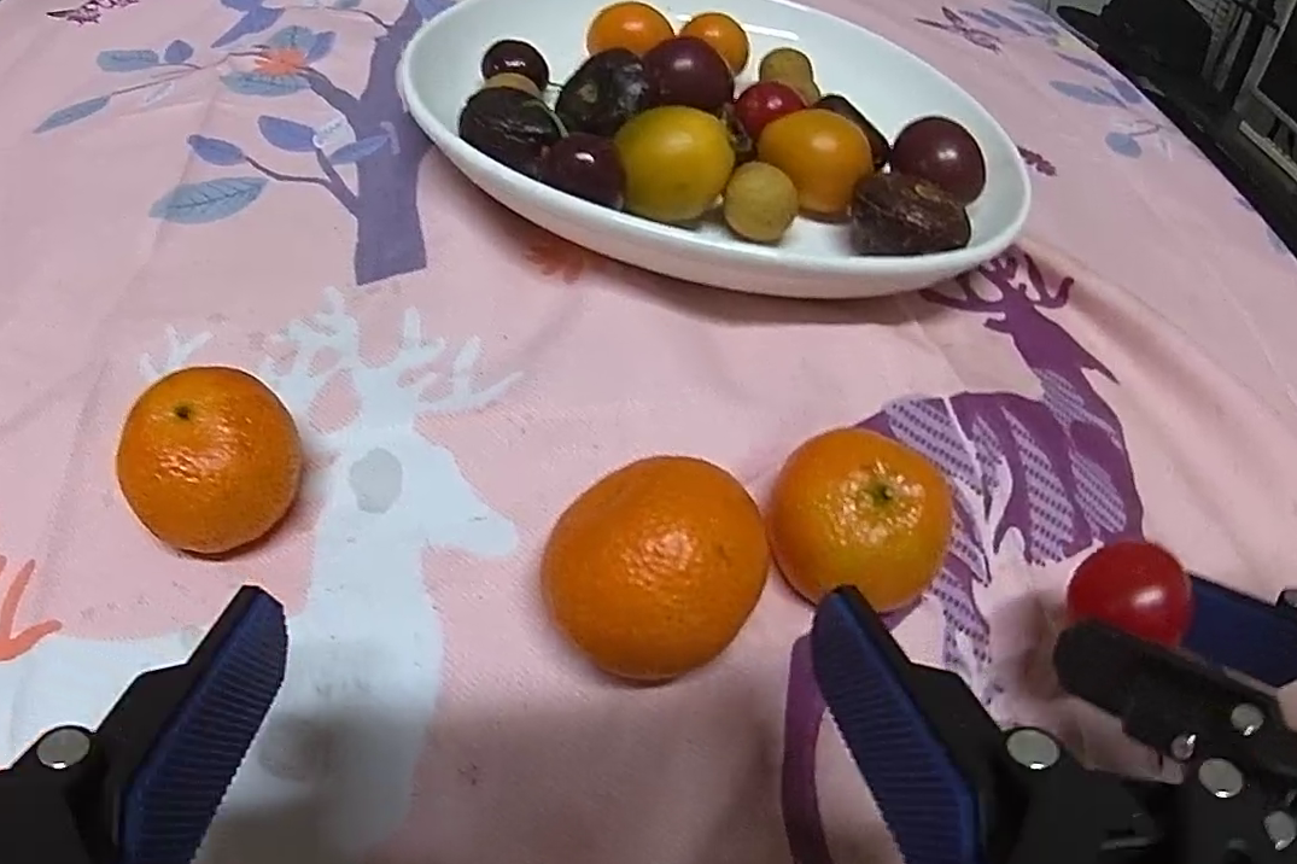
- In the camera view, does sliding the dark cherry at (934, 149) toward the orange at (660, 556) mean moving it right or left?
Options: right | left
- left
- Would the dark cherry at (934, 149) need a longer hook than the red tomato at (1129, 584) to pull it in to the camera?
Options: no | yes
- yes
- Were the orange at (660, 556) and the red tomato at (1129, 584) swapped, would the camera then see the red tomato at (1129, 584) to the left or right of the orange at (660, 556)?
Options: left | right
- left
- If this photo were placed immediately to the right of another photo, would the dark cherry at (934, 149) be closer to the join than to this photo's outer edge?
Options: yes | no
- no
